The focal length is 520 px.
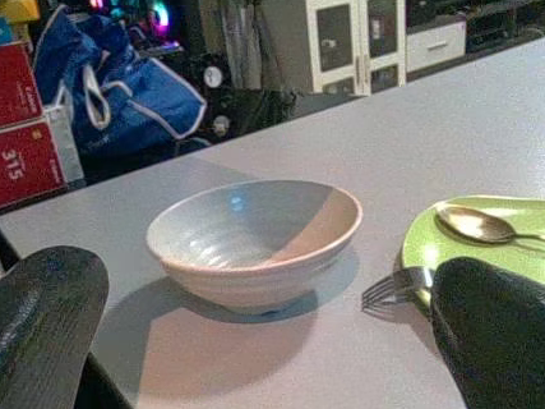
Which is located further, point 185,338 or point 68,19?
point 68,19

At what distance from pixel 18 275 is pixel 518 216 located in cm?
44.9

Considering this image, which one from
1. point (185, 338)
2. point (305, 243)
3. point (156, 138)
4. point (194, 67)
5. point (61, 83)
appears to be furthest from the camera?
point (194, 67)

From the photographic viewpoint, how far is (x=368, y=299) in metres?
0.382

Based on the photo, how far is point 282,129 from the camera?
84.6 cm

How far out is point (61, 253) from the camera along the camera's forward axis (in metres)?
0.087

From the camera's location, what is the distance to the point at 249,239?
0.436m

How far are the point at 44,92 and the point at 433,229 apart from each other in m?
0.609

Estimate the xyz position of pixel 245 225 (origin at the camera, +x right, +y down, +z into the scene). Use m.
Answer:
(-0.023, 0.018, 0.438)

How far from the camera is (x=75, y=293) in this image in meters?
0.082

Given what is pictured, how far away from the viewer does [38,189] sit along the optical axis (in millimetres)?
711

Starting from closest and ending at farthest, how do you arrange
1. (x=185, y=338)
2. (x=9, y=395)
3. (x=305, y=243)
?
(x=9, y=395) < (x=185, y=338) < (x=305, y=243)

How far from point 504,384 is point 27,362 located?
70 mm

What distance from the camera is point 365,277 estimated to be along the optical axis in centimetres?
40.8

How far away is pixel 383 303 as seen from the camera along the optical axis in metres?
0.377

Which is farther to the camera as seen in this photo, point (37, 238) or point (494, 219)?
point (37, 238)

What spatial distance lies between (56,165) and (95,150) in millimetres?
90

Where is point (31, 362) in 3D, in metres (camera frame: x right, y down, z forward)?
(-0.032, 0.021, 0.065)

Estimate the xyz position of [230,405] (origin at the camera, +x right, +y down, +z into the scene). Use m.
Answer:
(-0.025, 0.118, 0.299)

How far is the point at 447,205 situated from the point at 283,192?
0.148 m

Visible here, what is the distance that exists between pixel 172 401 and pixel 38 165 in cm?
51.2

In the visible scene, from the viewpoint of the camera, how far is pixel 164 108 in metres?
0.869
